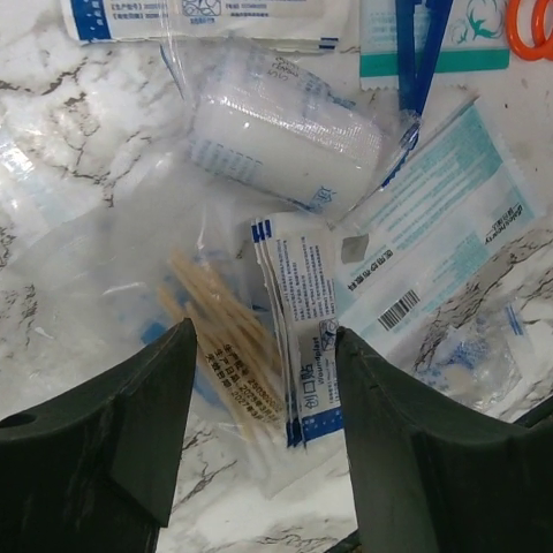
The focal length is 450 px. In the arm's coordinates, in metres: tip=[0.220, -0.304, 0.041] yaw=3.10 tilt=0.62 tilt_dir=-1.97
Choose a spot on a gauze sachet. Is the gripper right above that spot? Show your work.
Gauze sachet: pixel (459, 201)
Going straight down, the gripper lands at: (250, 314)
Error right in the image ≈ 0.085 m
Error up in the image ≈ 0.040 m
Image right, in the arm's axes = (cos(yaw), sin(yaw)) = (cos(3.10), sin(3.10)) = (-0.999, 0.042)
Image up, in the arm's axes = (-sin(yaw), cos(yaw)) = (-0.042, -0.999)
Move = error right * image right + error up * image up = 0.085 * (-0.999, 0.042) + 0.040 * (-0.042, -0.999) = (-0.087, -0.036) m
New position = tip + move = (0.220, -0.304) + (-0.087, -0.036) = (0.133, -0.340) m
Distance to move = sqrt((-0.087)^2 + (-0.036)^2) = 0.094 m
Lined up (within 0.02 m)? 0.094 >= 0.02, so no
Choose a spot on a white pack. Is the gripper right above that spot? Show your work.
White pack: pixel (297, 25)
Going straight down, the gripper lands at: (250, 314)
Error right in the image ≈ 0.016 m
Error up in the image ≈ 0.097 m
Image right, in the arm's axes = (cos(yaw), sin(yaw)) = (cos(3.10), sin(3.10)) = (-0.999, 0.042)
Image up, in the arm's axes = (-sin(yaw), cos(yaw)) = (-0.042, -0.999)
Move = error right * image right + error up * image up = 0.016 * (-0.999, 0.042) + 0.097 * (-0.042, -0.999) = (-0.020, -0.096) m
New position = tip + move = (0.220, -0.304) + (-0.020, -0.096) = (0.200, -0.400) m
Distance to move = sqrt((-0.020)^2 + (-0.096)^2) = 0.098 m
Lined up (within 0.02 m)? 0.098 >= 0.02, so no
